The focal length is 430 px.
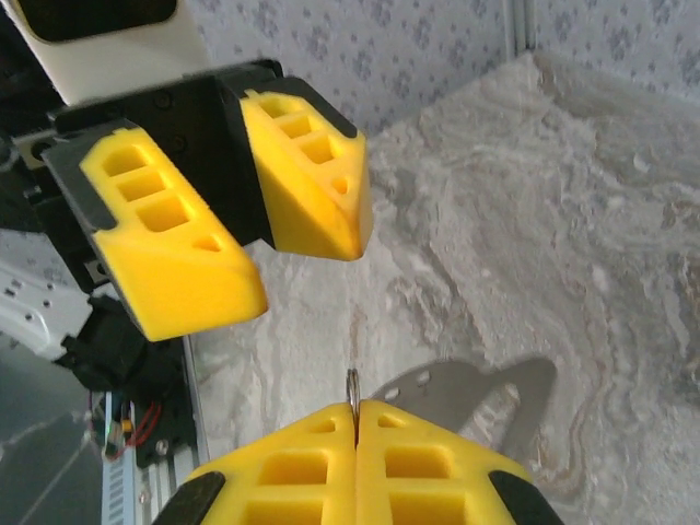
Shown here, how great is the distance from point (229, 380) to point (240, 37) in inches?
18.90

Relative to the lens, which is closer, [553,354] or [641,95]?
[553,354]

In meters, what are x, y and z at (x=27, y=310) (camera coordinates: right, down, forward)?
(-0.301, 0.044, 0.394)

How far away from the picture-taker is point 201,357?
0.55 meters

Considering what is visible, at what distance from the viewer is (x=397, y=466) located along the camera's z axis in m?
0.07

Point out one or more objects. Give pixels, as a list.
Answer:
- thin silvery wire keyring (352, 385)

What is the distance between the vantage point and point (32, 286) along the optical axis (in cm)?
40.2

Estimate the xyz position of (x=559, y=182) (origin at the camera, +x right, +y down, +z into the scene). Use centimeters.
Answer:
(26.2, -10.2, 53.5)

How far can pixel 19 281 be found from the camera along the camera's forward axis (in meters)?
0.40

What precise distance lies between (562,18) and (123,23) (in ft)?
2.51

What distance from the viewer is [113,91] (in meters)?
0.15

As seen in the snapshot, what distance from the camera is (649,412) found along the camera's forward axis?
1.139 ft

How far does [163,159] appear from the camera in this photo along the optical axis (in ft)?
0.37

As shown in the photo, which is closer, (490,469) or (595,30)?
(490,469)

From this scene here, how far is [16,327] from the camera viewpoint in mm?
391

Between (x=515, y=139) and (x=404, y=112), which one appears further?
(x=404, y=112)

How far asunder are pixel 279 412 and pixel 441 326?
0.650 ft

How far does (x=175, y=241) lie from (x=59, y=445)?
1.953ft
